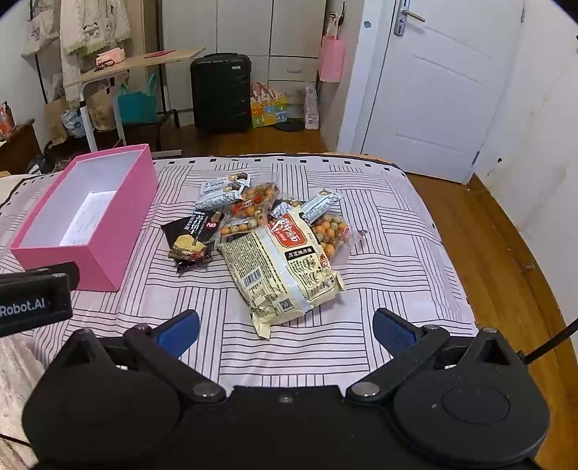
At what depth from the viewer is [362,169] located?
0.63 metres

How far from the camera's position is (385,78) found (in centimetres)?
107.5

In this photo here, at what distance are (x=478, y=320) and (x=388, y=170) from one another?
2.543ft

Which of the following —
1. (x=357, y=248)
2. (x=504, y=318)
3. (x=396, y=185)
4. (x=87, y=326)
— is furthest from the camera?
(x=504, y=318)

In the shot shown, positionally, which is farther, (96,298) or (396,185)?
(396,185)

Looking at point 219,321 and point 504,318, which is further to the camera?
point 504,318

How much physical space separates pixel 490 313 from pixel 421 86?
116.7cm

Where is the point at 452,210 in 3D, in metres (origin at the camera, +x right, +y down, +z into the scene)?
(0.984, -0.243, 1.348)

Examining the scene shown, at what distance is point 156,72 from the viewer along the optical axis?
132.7 cm

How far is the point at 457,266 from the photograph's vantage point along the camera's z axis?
1.07 metres

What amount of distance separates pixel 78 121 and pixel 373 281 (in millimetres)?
1938

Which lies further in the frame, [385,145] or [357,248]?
[385,145]

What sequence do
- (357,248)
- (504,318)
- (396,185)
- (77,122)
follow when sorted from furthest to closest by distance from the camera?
(77,122), (504,318), (396,185), (357,248)

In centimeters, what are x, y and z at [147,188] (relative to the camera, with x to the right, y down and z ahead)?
(-27.5, -12.8, 48.0)

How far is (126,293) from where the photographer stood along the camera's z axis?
36.3 centimetres

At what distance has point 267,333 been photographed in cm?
33.5

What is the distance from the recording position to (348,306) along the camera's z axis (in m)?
0.37

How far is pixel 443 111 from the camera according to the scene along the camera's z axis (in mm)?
1175

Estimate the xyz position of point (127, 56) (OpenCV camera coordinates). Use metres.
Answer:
(-1.083, -1.349, 1.247)

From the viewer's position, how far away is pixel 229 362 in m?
0.31

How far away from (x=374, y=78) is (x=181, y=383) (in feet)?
4.73

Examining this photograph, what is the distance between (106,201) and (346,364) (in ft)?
1.90

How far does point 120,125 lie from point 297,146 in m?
1.08
